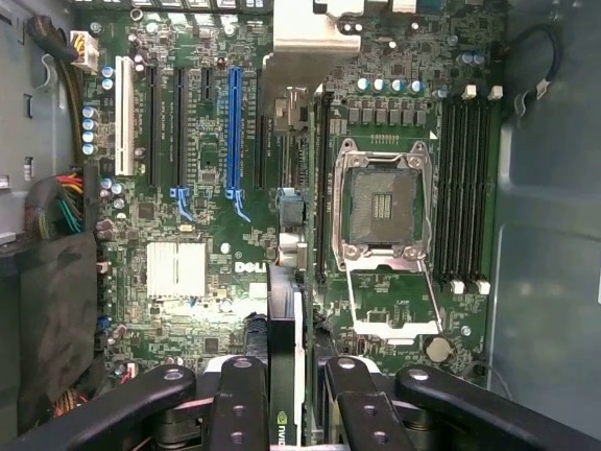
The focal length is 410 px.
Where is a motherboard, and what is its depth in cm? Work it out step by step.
Location: (200, 168)
Endpoints: (102, 179), (493, 181)
Span in the image = √((493 - 102)² + (181 - 179)²) = 391 px
Physical span ≈ 30.1 cm
Distance from the camera = focal length · physical span / span in the image = 410 · 30.1 / 391 = 31.6 cm
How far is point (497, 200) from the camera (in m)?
0.32
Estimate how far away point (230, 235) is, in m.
0.32
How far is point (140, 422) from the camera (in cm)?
8.6
